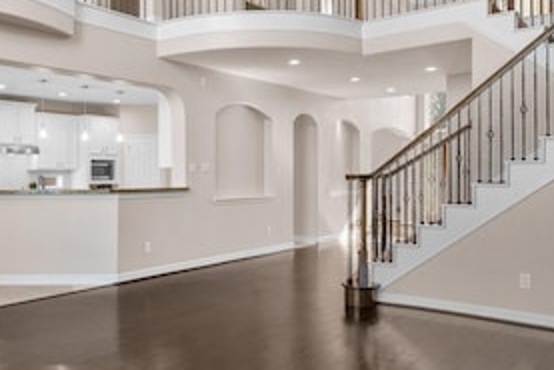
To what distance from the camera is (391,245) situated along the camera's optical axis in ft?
18.6

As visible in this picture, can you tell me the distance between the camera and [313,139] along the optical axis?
1079 cm

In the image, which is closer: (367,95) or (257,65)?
(257,65)

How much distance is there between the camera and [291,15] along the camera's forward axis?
6363 millimetres

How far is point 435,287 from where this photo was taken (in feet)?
17.5

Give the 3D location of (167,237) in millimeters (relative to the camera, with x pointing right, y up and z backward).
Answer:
(-1473, -673, -6889)

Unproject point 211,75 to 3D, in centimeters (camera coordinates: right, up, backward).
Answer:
(-100, 159, -766)

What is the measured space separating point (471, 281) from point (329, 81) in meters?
4.45

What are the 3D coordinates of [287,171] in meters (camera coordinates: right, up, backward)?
(0.09, 0.25, -9.41)

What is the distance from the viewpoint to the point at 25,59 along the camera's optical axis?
506cm

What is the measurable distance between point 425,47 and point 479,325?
3.25 metres

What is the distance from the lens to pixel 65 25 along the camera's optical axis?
513cm

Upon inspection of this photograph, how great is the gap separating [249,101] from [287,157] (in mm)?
1424

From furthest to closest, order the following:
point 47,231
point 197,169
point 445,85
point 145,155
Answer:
point 145,155 > point 445,85 > point 197,169 > point 47,231

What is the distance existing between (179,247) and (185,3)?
10.7 ft

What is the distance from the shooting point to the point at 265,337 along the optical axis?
434 centimetres

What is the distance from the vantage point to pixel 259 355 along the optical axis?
390 cm

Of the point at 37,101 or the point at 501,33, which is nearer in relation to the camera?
the point at 501,33

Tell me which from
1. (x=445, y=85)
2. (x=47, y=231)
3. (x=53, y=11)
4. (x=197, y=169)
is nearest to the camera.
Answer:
(x=53, y=11)

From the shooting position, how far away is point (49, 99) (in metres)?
9.79

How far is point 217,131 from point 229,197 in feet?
3.39

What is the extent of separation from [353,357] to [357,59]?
165 inches
